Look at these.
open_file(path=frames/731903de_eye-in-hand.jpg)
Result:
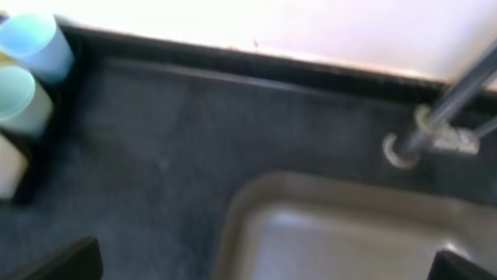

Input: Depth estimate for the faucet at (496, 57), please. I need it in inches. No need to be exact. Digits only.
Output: 11
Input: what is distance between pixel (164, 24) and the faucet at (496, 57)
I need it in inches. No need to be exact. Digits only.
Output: 16
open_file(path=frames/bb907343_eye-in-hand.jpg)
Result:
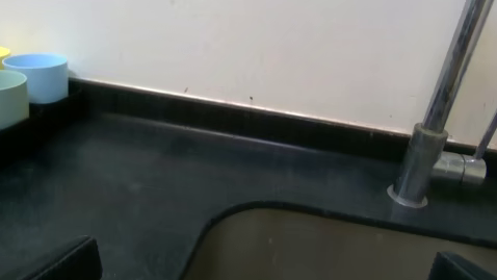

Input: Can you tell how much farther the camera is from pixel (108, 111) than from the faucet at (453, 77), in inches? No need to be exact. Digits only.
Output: 8
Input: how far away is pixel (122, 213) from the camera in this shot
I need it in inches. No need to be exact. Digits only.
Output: 13
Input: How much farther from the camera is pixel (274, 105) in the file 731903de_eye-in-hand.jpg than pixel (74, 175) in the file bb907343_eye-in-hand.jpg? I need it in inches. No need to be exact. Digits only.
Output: 4
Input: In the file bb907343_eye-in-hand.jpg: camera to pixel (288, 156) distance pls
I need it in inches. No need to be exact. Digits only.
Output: 19
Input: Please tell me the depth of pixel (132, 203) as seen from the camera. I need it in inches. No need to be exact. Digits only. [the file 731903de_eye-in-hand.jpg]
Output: 18
